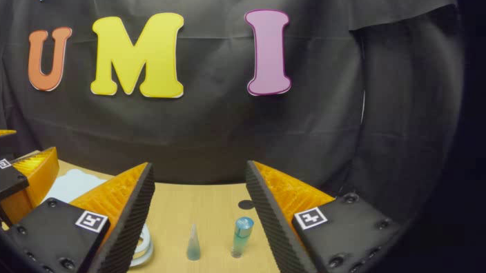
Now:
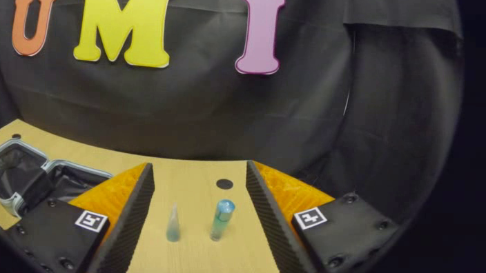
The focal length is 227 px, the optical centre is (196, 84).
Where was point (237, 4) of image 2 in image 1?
[243, 29]
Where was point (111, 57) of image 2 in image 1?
[127, 90]
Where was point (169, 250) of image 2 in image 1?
[189, 268]
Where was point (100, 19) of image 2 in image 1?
[114, 55]
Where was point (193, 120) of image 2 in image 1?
[213, 145]
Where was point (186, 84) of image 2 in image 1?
[202, 111]
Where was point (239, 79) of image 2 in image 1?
[253, 101]
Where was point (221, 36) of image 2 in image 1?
[231, 62]
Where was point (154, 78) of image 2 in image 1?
[171, 108]
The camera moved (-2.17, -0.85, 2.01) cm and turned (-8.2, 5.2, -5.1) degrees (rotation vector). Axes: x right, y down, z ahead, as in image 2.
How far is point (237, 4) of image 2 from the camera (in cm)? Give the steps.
Same point in image 1: (243, 29)
Lens distortion: too large to triangulate
Depth by eye ~ 73.2 cm
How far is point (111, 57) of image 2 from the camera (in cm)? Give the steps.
Same point in image 1: (127, 90)
Lens distortion: too large to triangulate
Depth by eye ~ 75.3 cm
